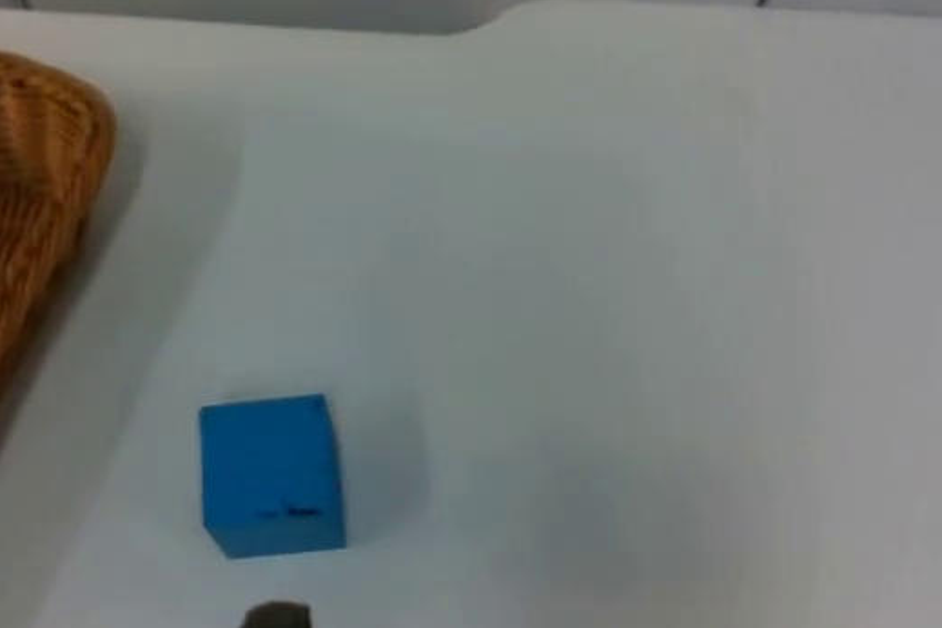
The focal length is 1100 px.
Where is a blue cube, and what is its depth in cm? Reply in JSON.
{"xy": [271, 467], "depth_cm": 41.5}
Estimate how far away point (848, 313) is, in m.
0.477
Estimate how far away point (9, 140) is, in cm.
51.6
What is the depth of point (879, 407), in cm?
45.7
